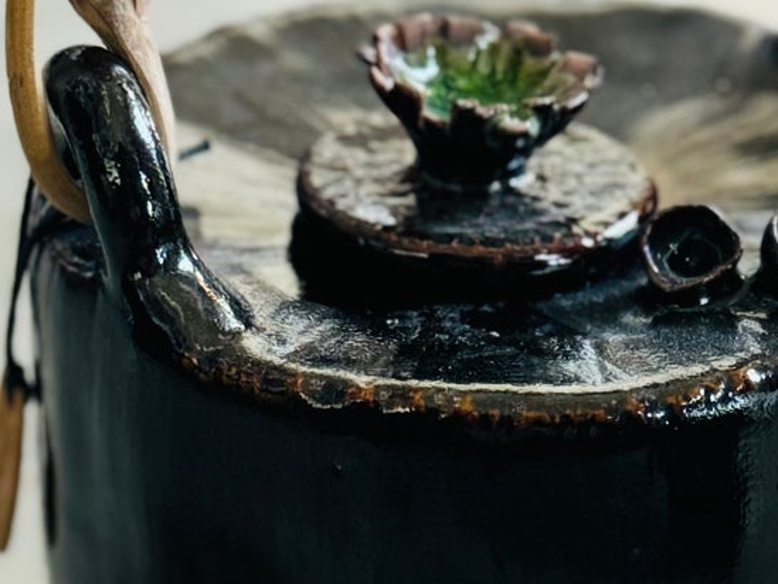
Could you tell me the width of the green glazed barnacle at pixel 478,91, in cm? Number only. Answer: 3.3
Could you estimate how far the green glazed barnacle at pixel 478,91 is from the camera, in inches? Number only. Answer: 22.1
